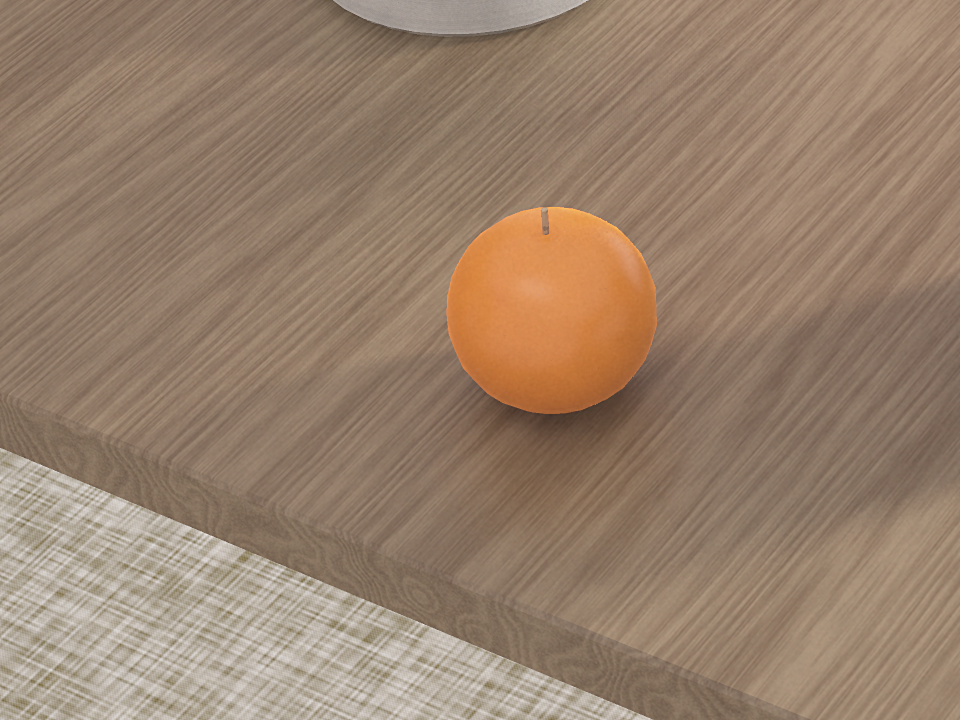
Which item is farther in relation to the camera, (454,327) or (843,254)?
(843,254)

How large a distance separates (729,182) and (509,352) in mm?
179

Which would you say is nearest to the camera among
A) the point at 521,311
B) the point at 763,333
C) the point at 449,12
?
the point at 521,311

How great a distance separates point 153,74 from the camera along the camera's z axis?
133.7 cm

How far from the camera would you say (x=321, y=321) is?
1.199m

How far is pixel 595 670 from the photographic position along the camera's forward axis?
1067 millimetres

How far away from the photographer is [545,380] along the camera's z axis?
3.643ft

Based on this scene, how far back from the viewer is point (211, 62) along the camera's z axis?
1341mm

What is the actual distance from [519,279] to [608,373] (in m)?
0.046

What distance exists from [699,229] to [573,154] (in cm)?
7.2

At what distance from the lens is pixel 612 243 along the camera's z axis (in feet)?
3.670

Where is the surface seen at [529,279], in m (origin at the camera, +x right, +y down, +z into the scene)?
(0.017, -0.028, 1.104)

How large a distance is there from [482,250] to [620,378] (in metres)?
0.066

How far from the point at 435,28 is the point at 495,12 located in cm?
2.6

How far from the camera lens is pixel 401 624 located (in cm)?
225.0

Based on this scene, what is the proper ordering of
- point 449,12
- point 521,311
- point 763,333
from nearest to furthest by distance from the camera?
point 521,311, point 763,333, point 449,12

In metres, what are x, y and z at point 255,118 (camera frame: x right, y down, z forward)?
(-0.092, -0.099, 1.306)

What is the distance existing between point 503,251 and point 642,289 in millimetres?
51

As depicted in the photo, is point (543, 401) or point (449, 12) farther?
point (449, 12)

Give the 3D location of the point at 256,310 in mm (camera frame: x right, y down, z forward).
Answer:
(-84, -19, 1207)

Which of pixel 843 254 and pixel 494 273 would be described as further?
pixel 843 254

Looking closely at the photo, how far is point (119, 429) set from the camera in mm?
1158

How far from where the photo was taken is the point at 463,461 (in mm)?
1131
